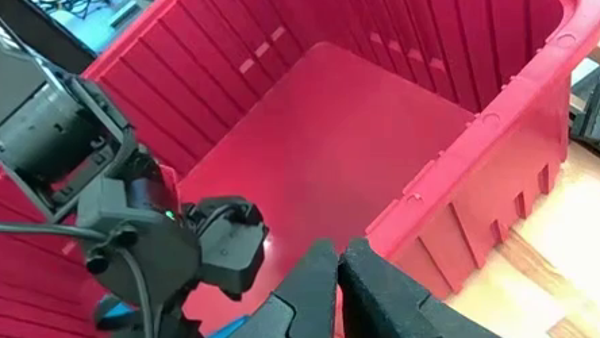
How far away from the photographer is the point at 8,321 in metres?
0.405

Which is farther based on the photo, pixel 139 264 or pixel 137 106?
pixel 137 106

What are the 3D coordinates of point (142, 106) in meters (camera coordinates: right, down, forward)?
(-0.169, -0.067, 0.476)

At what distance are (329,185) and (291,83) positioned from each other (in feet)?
0.543

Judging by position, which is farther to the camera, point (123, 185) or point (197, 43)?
point (197, 43)

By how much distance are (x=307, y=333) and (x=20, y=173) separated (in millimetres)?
293

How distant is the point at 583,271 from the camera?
0.365 m

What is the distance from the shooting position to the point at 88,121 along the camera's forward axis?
0.288m

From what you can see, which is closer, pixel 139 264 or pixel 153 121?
pixel 139 264

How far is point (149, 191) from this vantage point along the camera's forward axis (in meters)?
0.283

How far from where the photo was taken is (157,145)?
50.9 cm

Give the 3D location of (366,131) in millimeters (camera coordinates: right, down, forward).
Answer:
(71, -39, 466)

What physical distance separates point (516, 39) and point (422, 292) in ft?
0.903

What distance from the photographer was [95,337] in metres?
0.467

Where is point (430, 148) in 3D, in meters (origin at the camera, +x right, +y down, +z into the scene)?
(0.125, -0.020, 0.421)

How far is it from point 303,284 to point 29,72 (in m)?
0.282

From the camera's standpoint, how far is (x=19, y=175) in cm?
28.5

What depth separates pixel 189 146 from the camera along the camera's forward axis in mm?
536

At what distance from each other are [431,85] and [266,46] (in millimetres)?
206

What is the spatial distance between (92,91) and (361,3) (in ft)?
0.885

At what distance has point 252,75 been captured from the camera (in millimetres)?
541
